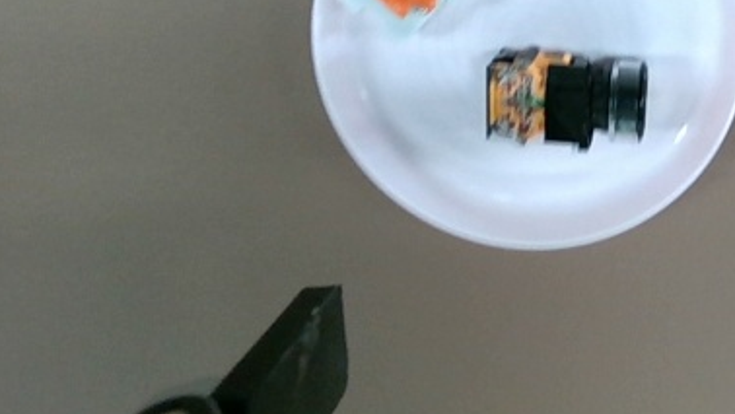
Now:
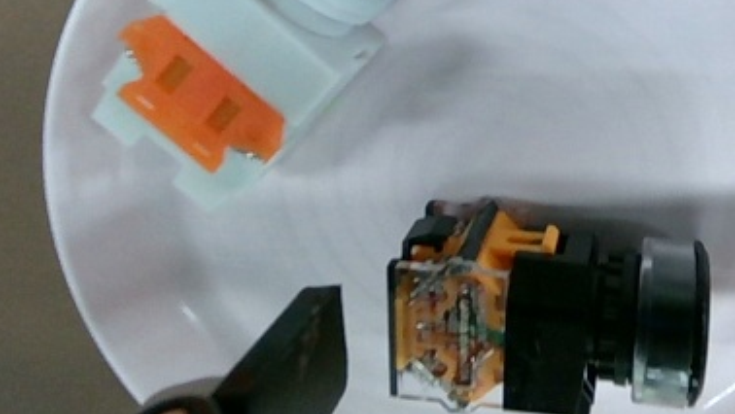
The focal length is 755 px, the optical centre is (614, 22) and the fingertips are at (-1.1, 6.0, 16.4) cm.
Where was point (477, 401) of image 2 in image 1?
[531, 139]
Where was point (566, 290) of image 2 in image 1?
[575, 78]
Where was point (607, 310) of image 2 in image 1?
[595, 89]
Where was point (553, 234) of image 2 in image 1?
[568, 56]
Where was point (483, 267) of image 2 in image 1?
[533, 68]
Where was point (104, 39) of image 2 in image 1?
out of view
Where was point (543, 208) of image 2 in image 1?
[562, 50]
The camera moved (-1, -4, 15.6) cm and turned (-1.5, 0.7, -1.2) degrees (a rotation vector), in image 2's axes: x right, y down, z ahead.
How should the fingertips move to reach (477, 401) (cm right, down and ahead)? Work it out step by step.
Same point in image 1: (531, 139)
Lens distortion: small
With the camera's turn undone = (531, 139) rotated by (1.5, -0.7, 1.2) degrees = (520, 117)
Shift in y = 117 - 401 = -284 px
Pixels from centre = 117 - 22 = 95 px
Depth = (focal length * move down - pixels from centre * move ahead) / shift = (755 * (-4) - 95 * 15.6) / (-284) = (-3020 - 1482) / (-284) = -4502 / (-284) = 15.9 cm
Right of the camera = (x - centre x) * depth / focal length = (477 - 614) * 15.9 / 755 = -2.9 cm
Down from the camera = (y - centre y) * depth / focal length = (401 - 22) * 15.9 / 755 = 8.0 cm
Offset = (right, down, depth) - fingertips = (-2.9, 8.0, 15.9) - (-1.1, 6.0, 16.4) = (-1.8, 2.0, -0.5) cm
Between the fingers? no
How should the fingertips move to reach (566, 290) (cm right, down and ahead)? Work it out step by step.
Same point in image 1: (575, 78)
Lens distortion: small
With the camera's turn undone = (575, 78) rotated by (1.5, -0.7, 1.2) degrees = (565, 57)
Shift in y = 57 - 290 = -233 px
Pixels from centre = 57 - 22 = 35 px
Depth = (focal length * move down - pixels from centre * move ahead) / shift = (755 * (-4) - 35 * 15.6) / (-233) = (-3020 - 546) / (-233) = -3566 / (-233) = 15.3 cm
Right of the camera = (x - centre x) * depth / focal length = (566 - 614) * 15.3 / 755 = -1.0 cm
Down from the camera = (y - centre y) * depth / focal length = (290 - 22) * 15.3 / 755 = 5.4 cm
Offset = (right, down, depth) - fingertips = (-1.0, 5.4, 15.3) - (-1.1, 6.0, 16.4) = (0.1, -0.6, -1.1) cm
Between the fingers? yes
